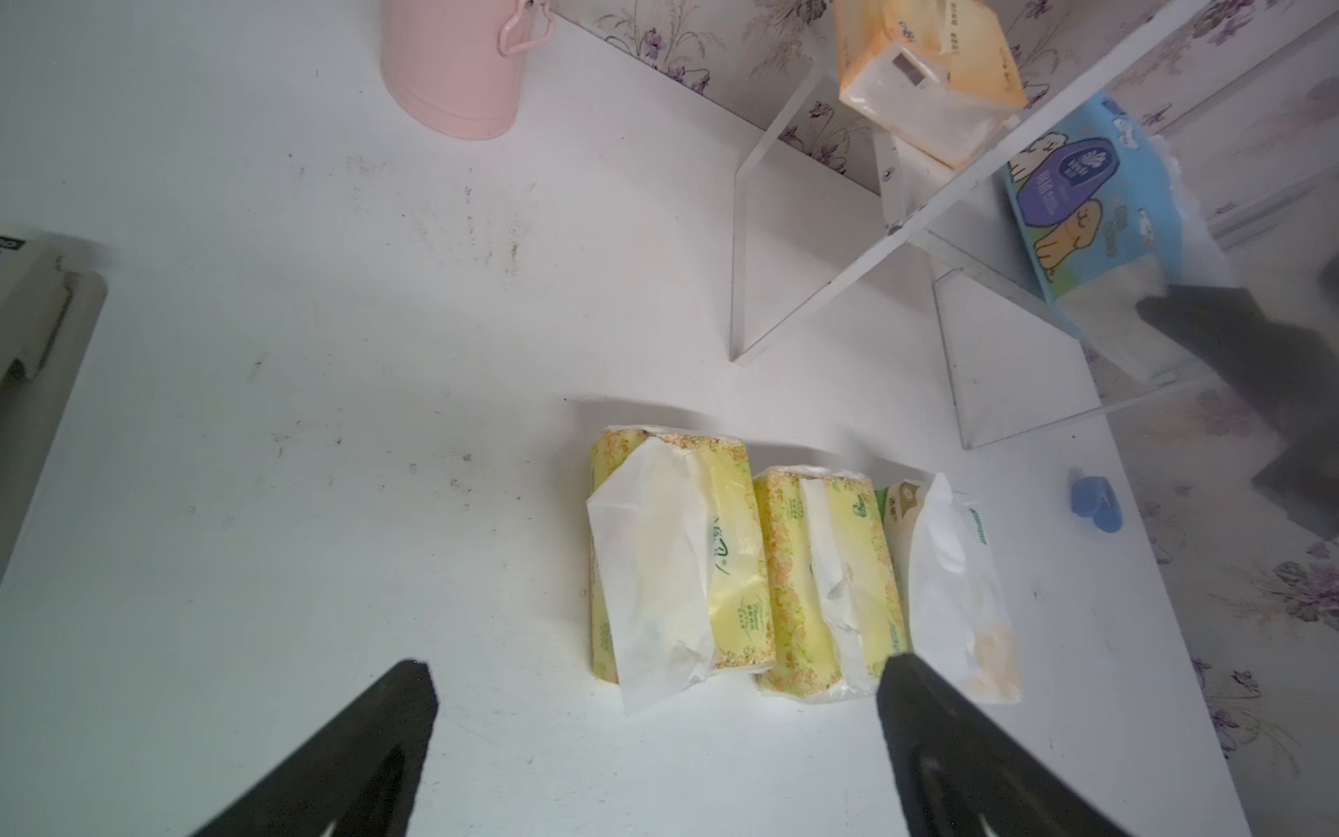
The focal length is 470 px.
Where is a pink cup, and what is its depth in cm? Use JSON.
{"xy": [453, 44], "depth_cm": 28.1}
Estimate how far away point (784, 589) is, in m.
0.279
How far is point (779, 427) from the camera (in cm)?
38.0
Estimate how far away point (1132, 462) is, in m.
0.690
